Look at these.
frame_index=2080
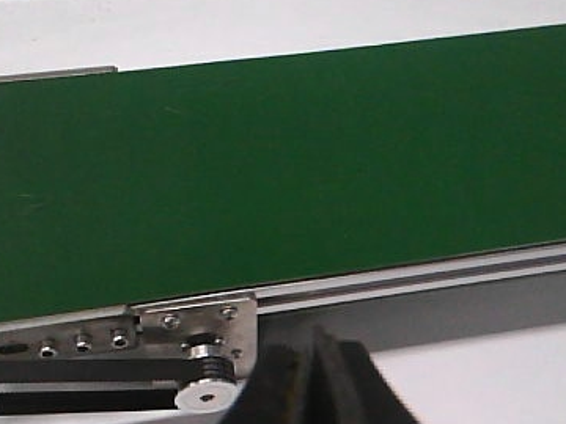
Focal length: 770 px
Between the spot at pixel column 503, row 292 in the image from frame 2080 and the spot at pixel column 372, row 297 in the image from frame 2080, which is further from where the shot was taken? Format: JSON {"estimate": "spot at pixel column 503, row 292 in the image from frame 2080"}
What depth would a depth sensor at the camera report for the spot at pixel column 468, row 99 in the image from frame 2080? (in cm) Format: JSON {"estimate_cm": 40.1}
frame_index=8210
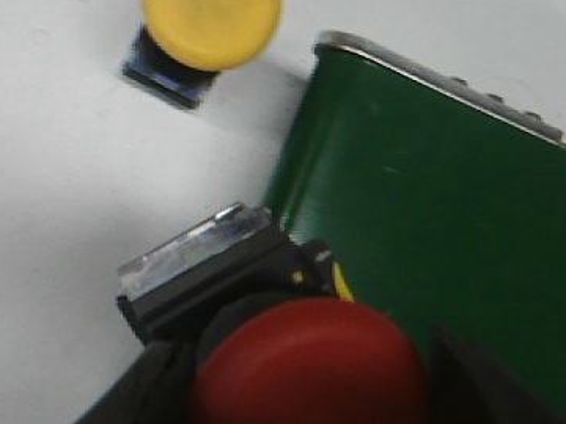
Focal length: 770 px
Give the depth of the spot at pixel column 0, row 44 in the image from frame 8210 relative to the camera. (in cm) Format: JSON {"estimate_cm": 26.3}
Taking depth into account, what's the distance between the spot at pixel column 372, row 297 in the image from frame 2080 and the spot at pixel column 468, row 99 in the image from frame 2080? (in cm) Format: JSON {"estimate_cm": 12.7}
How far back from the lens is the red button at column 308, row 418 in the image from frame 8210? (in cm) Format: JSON {"estimate_cm": 10.9}
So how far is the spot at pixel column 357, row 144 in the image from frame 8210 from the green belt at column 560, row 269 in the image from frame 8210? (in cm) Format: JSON {"estimate_cm": 7.8}
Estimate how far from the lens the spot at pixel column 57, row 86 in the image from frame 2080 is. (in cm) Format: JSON {"estimate_cm": 40.7}
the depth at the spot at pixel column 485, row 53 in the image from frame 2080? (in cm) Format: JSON {"estimate_cm": 42.4}
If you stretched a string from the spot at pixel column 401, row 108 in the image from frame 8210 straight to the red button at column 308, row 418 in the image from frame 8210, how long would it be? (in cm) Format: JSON {"estimate_cm": 13.4}
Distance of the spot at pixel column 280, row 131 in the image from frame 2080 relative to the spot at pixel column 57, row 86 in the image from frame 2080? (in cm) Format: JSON {"estimate_cm": 12.0}
